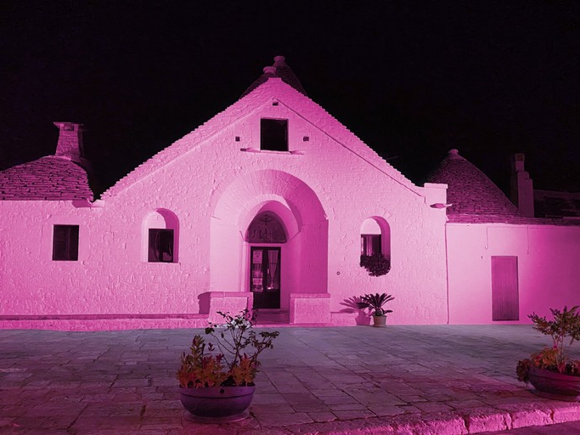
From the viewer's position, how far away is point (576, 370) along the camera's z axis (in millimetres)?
6828

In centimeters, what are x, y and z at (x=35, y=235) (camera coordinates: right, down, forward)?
(-764, 55, 1424)

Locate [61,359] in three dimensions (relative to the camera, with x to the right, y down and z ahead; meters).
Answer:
(-4.28, 2.66, 8.91)

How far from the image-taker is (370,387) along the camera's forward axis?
23.4 feet

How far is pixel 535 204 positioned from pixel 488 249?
1264 centimetres

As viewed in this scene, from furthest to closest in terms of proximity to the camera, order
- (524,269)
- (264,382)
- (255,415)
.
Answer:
(524,269)
(264,382)
(255,415)

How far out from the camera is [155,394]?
21.5 feet

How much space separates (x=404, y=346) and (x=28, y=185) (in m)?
12.1

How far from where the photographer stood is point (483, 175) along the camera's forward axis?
21980 millimetres

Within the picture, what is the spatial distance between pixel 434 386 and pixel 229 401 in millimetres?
3539

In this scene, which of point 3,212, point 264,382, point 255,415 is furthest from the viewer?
point 3,212

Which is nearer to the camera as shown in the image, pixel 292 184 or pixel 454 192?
pixel 292 184

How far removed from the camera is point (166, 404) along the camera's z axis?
6.10 m

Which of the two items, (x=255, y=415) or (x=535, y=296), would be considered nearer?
(x=255, y=415)

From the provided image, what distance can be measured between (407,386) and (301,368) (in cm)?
199

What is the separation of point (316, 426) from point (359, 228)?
35.7 feet

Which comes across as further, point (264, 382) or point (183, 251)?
point (183, 251)

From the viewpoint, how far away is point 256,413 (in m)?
5.82

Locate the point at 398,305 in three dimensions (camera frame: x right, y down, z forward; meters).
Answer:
(3.58, 2.90, 15.85)

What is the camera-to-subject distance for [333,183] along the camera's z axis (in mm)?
15961

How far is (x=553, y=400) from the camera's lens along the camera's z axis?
670 cm

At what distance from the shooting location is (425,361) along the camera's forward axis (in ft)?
30.4

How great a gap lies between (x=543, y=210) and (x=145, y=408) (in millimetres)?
26213
